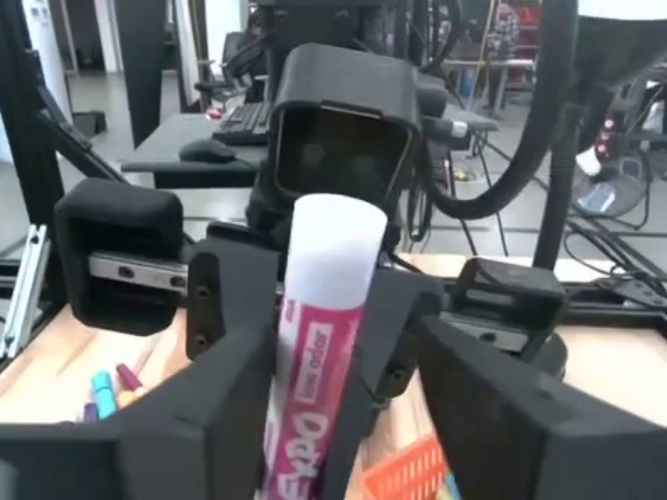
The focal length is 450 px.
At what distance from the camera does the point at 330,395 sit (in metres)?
0.103

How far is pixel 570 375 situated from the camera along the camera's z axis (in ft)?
1.569

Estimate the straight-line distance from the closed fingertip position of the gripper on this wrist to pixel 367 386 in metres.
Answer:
0.034

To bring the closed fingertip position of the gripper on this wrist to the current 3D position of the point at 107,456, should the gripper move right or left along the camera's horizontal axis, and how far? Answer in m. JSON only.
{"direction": "left", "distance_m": 0.020}

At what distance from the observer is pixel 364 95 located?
144mm

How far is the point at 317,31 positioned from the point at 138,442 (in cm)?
18.4

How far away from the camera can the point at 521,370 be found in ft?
0.253

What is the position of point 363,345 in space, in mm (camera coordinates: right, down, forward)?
(9, 30, 142)

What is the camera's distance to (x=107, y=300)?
0.593 feet

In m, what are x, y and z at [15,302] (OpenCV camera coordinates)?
(-0.348, 0.057, 0.466)

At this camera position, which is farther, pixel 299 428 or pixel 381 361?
pixel 381 361

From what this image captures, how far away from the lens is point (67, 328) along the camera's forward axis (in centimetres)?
49.9

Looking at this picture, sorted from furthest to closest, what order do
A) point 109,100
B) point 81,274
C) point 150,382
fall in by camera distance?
point 109,100, point 150,382, point 81,274

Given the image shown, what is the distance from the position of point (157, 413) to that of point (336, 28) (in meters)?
0.172

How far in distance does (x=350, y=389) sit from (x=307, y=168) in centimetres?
7.9

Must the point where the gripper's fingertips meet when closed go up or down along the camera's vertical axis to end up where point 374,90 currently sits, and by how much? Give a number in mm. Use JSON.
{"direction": "up", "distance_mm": 70}

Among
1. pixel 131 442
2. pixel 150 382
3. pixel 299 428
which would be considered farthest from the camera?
pixel 150 382

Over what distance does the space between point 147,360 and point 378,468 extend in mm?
279

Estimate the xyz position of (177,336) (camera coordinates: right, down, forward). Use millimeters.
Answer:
(-178, 99, 500)

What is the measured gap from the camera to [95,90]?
174.66 inches

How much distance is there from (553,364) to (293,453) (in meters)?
0.418

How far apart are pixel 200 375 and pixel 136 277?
0.358 feet

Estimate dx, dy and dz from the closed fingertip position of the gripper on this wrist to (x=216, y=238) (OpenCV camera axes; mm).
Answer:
(-44, -23, 49)

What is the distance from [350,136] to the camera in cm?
15.2

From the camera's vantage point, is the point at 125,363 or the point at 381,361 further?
the point at 125,363

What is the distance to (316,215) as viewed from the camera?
0.092 m
